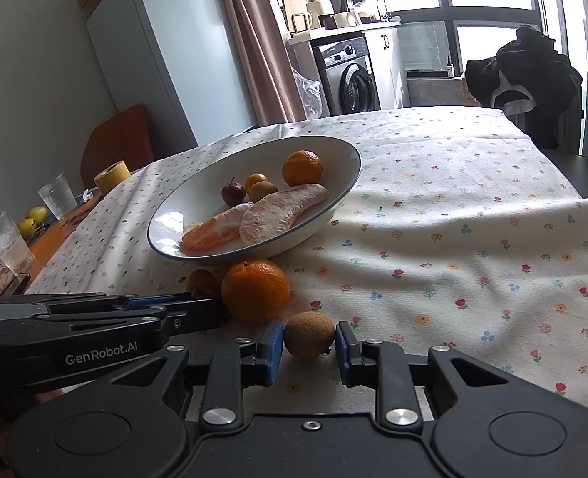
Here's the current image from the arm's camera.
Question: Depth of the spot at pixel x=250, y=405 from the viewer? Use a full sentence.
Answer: The spot at pixel x=250, y=405 lies at roughly 14.8 centimeters from the camera.

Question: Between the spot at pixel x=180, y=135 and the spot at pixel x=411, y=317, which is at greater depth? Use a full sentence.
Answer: Between the spot at pixel x=411, y=317 and the spot at pixel x=180, y=135, the one that lies farther from the camera is the spot at pixel x=180, y=135.

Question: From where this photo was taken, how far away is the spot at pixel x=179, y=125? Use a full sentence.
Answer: The spot at pixel x=179, y=125 sits 103.1 centimeters from the camera.

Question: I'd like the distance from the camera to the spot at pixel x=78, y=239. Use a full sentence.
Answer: Relative to the camera, the spot at pixel x=78, y=239 sits at a depth of 42.8 centimeters.

